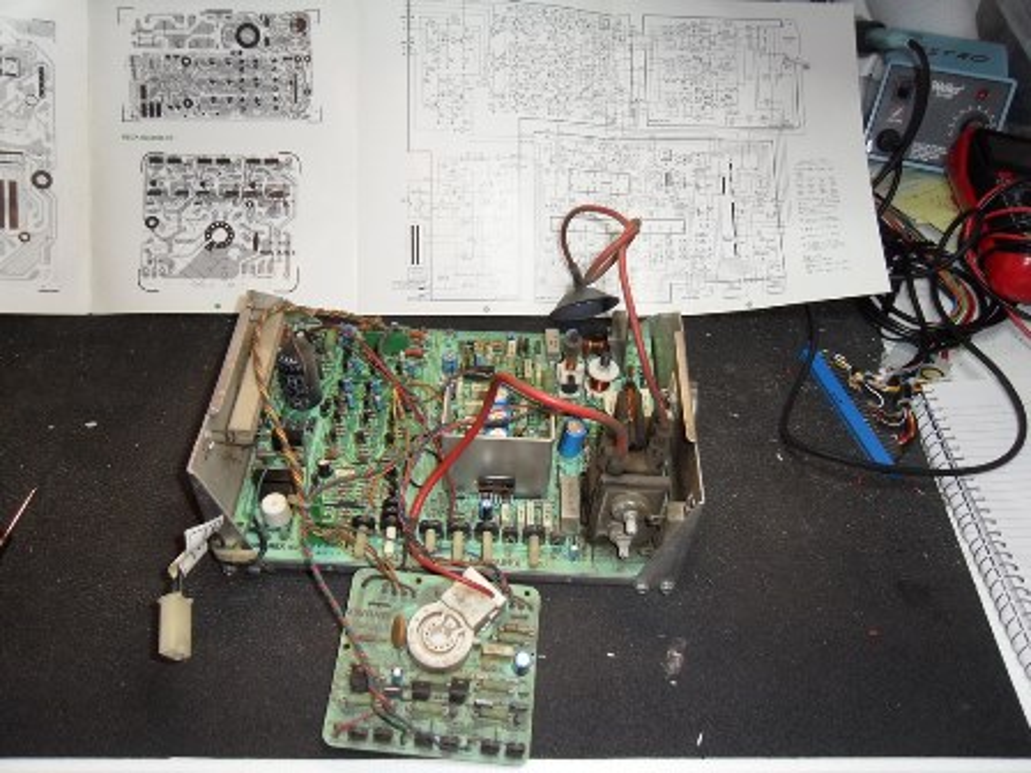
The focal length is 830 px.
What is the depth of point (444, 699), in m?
0.48
